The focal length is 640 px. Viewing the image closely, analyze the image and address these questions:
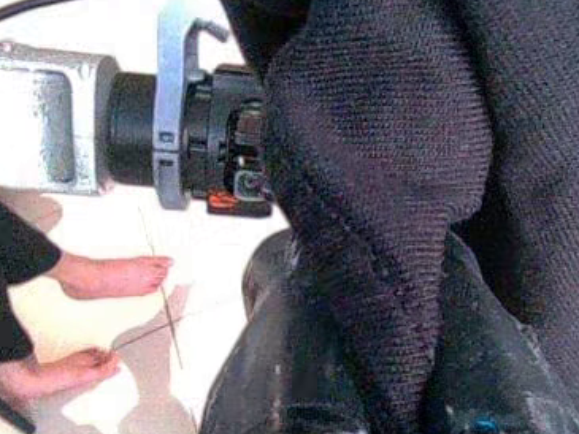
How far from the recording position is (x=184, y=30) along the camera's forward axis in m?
0.270

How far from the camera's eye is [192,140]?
0.927 feet

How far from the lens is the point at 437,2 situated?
70mm

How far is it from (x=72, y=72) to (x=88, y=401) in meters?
0.935

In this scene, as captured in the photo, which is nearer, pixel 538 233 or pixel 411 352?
pixel 411 352

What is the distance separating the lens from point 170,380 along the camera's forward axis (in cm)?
106.7

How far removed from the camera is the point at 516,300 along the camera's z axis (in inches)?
3.59

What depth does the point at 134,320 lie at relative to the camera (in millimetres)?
1195

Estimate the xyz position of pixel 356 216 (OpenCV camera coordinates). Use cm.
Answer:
(0.7, 0.0, 6.5)

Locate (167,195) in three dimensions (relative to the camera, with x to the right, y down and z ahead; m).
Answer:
(-0.055, -0.009, 0.294)

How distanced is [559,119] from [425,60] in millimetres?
20

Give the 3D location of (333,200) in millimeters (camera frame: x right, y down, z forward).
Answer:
(5, -2, 66)

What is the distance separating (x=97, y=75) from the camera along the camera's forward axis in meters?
0.275

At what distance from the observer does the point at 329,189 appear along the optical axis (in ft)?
0.217

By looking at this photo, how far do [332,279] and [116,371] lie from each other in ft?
3.705

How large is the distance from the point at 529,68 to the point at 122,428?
106.4 cm

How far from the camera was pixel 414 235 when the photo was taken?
6.5 centimetres

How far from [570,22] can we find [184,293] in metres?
1.164

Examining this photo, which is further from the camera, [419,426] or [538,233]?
[538,233]
